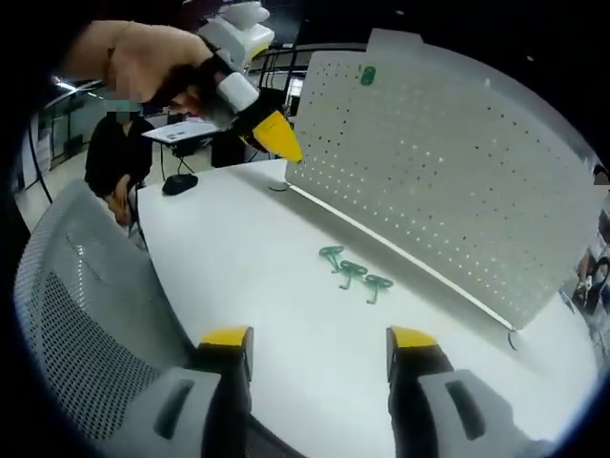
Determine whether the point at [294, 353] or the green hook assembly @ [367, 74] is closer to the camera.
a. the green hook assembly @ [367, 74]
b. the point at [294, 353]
b
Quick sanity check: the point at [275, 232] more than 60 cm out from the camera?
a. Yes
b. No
b
